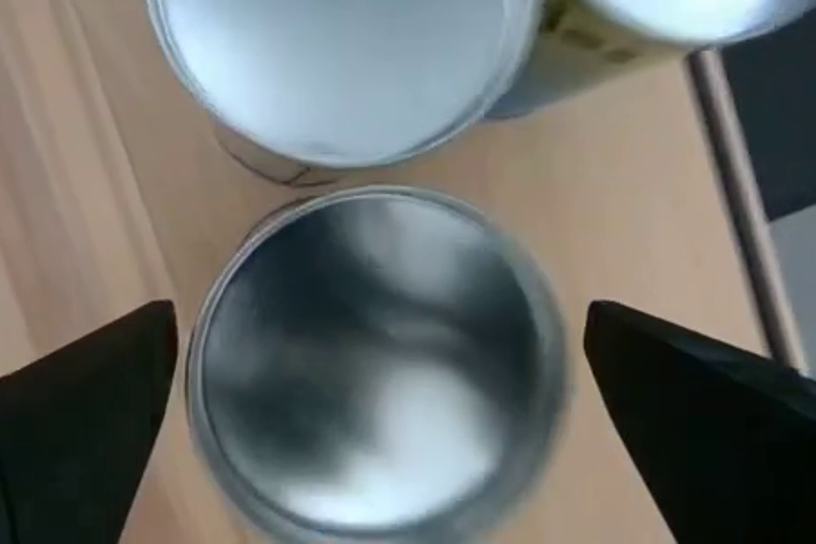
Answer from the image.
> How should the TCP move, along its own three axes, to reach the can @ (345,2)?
1.0cm left, 5.5cm up and 0.8cm forward
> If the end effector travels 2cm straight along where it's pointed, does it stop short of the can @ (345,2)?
nope
